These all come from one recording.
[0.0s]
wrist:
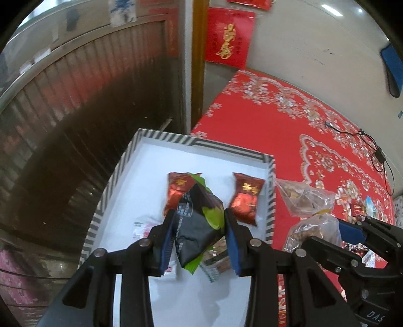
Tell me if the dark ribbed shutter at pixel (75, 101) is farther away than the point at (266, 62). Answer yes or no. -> No.
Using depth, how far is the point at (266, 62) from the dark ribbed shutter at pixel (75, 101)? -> The real-world distance between the point at (266, 62) and the dark ribbed shutter at pixel (75, 101) is approximately 62.5 cm.
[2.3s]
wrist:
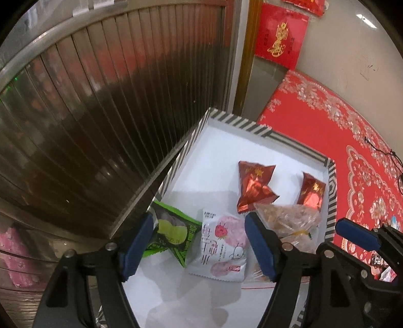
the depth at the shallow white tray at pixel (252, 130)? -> The shallow white tray at pixel (252, 130) lies at roughly 21.9 cm from the camera.
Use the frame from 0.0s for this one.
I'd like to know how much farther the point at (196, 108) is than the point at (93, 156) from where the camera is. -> The additional distance from the camera to the point at (196, 108), beyond the point at (93, 156), is 42.0 cm.
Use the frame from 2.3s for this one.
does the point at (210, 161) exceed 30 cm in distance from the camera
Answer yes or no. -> No.
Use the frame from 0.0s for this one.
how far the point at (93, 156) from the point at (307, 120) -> A string stretched from the point at (93, 156) to the point at (307, 120) would measure 56.0 cm.
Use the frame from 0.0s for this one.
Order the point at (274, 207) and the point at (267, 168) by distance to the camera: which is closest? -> Between the point at (274, 207) and the point at (267, 168), the one closer to the camera is the point at (274, 207).
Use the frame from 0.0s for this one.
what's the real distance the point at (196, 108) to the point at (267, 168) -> Straight-line distance, the point at (196, 108) to the point at (267, 168): 58.4 cm.
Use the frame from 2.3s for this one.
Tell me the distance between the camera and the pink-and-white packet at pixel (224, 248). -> The pink-and-white packet at pixel (224, 248) appears at a camera distance of 14.1 cm.
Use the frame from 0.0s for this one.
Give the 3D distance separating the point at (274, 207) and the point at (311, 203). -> The distance separating the point at (274, 207) and the point at (311, 203) is roughly 7.3 cm.
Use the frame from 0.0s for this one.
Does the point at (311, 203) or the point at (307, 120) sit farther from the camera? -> Measured from the camera, the farther of the point at (311, 203) and the point at (307, 120) is the point at (307, 120).
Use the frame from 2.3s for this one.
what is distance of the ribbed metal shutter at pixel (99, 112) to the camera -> The camera is separated from the ribbed metal shutter at pixel (99, 112) by 19.0 cm.
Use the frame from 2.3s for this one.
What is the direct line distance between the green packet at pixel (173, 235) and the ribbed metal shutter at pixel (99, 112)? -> The distance of the green packet at pixel (173, 235) from the ribbed metal shutter at pixel (99, 112) is about 20.1 cm.
